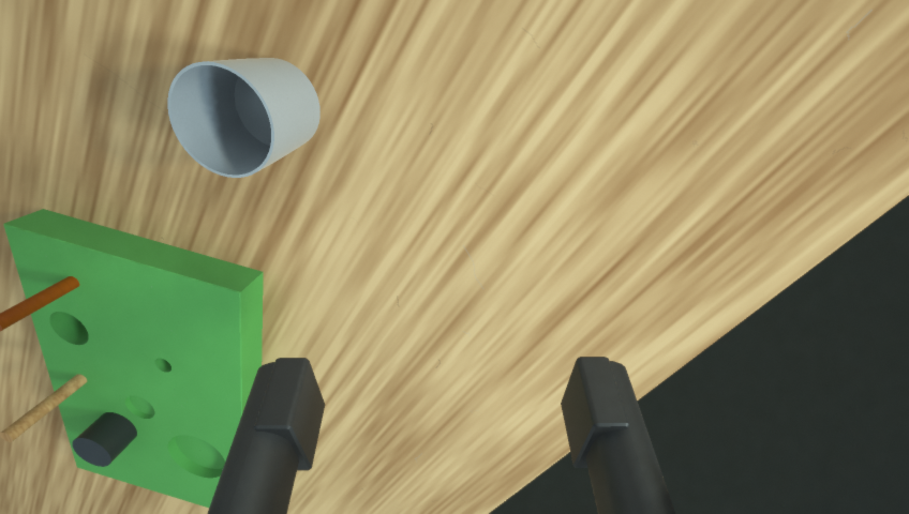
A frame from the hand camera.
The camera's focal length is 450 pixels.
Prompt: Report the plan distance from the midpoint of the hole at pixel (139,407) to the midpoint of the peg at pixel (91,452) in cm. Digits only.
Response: 3

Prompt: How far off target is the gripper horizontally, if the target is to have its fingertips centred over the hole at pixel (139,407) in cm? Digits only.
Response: 23

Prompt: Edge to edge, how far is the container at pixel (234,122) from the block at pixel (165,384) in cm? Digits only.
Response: 7

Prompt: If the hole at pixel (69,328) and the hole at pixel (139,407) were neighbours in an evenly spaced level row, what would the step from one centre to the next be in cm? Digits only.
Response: 6

